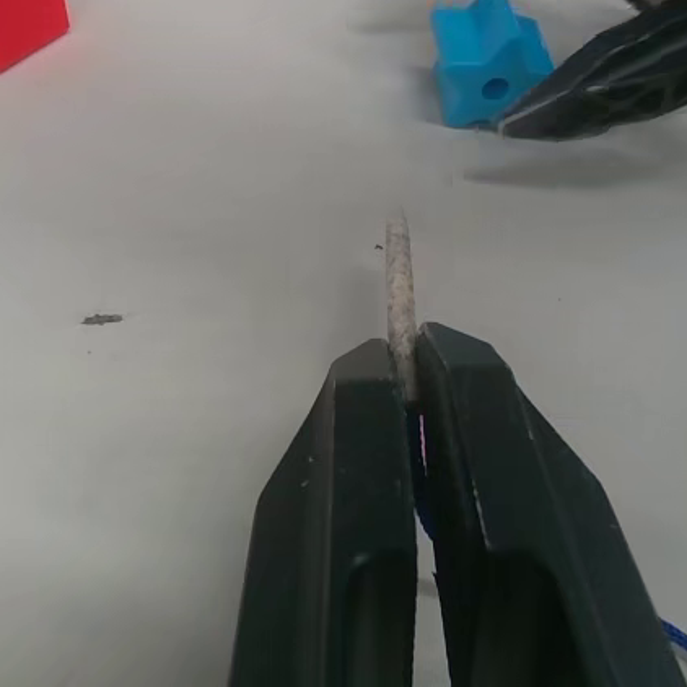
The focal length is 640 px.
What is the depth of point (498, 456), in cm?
6.4
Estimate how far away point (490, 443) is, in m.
0.066
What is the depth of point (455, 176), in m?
0.179
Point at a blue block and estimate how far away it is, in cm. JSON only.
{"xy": [490, 48], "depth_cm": 17.1}
